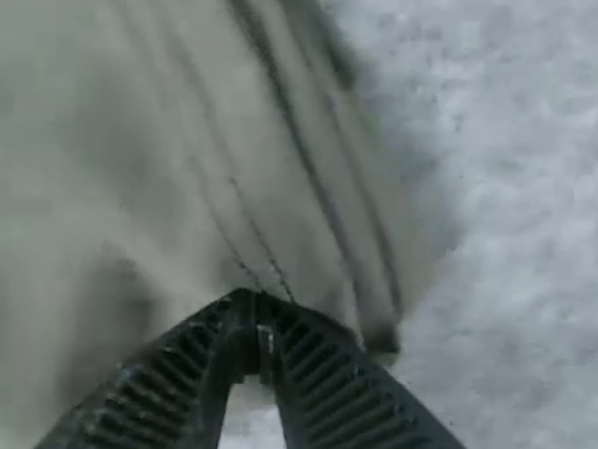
What is the distance between the camera and the green shirt located at (x=44, y=120)? Tell me briefly.
Answer: Close to 4.5 inches.
Please estimate how far pixel (x=456, y=371) lies from the green shirt located at (x=44, y=120). Tell me briefly.
Answer: Just about 4.5 inches.
From this vantage point, how far off is pixel (x=86, y=267)? Tell me briefly.
Answer: Somewhere near 4.8 inches.
